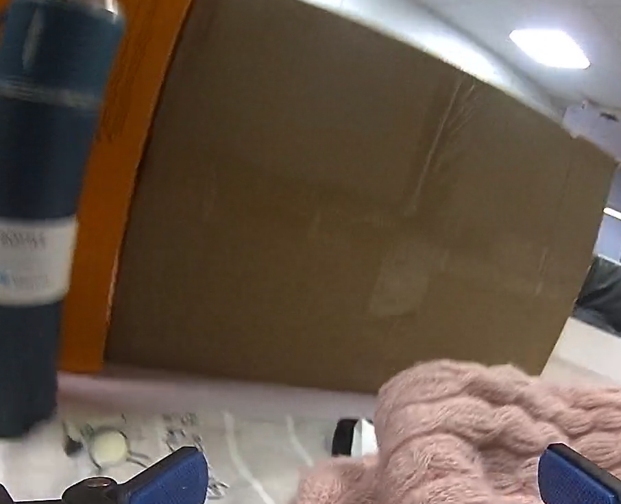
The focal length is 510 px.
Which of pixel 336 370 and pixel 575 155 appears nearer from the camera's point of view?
pixel 336 370

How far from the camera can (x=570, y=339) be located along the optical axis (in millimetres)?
596

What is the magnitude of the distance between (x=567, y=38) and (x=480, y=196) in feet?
14.216

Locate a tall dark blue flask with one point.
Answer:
(24,225)

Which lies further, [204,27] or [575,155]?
[575,155]

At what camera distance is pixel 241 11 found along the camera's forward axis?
0.314 m

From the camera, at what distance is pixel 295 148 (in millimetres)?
356

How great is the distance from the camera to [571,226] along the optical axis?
498mm

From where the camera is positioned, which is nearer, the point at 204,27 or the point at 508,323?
the point at 204,27

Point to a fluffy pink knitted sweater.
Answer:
(463, 472)

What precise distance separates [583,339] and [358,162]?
0.416 metres

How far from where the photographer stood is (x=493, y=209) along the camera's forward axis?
0.454m

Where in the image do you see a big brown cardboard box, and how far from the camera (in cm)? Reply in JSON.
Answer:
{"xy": [360, 198], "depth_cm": 38.9}

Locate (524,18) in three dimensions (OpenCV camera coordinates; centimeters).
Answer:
(174.6, -207.7, 382.3)

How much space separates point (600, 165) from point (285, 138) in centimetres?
36.4

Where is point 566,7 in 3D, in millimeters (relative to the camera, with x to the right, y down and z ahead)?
(1854, -1950, 3255)

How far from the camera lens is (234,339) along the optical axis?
36.9 cm

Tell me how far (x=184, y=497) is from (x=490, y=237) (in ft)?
1.336

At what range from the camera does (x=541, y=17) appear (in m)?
3.653

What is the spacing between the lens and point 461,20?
176.83 inches
